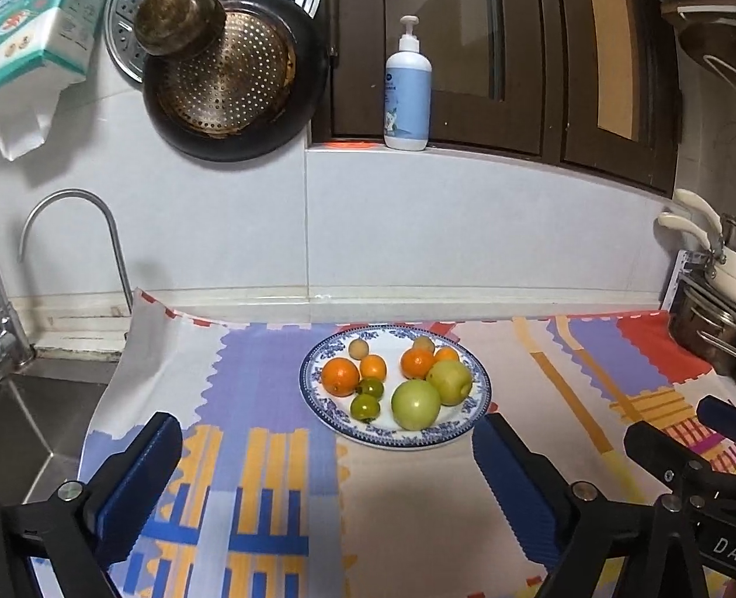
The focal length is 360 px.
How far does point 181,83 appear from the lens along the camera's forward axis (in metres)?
0.312

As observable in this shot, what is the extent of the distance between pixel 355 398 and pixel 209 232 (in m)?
0.288

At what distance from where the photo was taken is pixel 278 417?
0.349 m

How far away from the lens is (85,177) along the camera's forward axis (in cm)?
37.1

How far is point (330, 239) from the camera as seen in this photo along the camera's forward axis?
0.468 m

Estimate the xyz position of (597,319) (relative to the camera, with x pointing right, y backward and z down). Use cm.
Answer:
(41.6, -55.2, 3.2)

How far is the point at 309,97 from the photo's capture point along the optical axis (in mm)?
363

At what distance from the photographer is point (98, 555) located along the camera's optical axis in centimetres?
4.3

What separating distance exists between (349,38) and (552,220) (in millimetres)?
394

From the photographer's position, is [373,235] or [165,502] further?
[373,235]

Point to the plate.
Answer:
(475, 411)

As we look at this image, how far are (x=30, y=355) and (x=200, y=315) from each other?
328 mm

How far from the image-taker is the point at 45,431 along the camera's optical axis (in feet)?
0.992

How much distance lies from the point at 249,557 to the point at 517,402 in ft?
1.073

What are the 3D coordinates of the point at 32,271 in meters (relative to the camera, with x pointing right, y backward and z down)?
(-0.567, -0.412, -0.056)

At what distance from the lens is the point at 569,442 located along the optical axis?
326mm

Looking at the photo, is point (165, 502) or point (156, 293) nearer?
point (165, 502)

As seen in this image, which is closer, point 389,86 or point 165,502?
point 165,502
